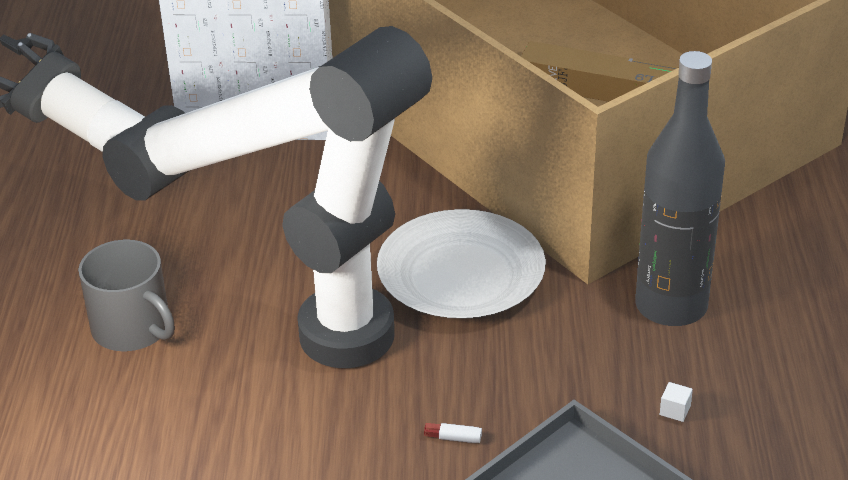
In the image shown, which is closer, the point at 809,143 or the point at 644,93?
the point at 644,93

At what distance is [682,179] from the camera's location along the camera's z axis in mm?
1573

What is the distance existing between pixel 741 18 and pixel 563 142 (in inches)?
16.27

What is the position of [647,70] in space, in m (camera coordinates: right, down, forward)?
(0.271, -0.205, 1.985)

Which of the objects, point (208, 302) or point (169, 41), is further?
point (169, 41)

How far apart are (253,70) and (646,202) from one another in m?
0.53

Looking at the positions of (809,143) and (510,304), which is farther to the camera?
(809,143)

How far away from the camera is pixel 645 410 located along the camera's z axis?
159.8 cm

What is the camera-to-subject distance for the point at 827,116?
6.161ft

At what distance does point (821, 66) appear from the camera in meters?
1.82

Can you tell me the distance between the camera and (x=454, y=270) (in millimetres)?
1760

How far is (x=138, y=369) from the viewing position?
1657 millimetres

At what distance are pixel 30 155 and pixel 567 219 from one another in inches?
26.03

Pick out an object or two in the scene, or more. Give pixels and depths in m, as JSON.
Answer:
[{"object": "bottle", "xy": [681, 205], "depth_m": 1.591}, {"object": "block", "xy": [676, 401], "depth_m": 1.573}]

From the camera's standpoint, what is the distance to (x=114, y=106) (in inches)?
69.79

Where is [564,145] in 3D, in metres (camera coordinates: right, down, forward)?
(0.143, -0.096, 1.673)

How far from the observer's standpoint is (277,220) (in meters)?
1.84

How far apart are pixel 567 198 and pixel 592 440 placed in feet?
0.91
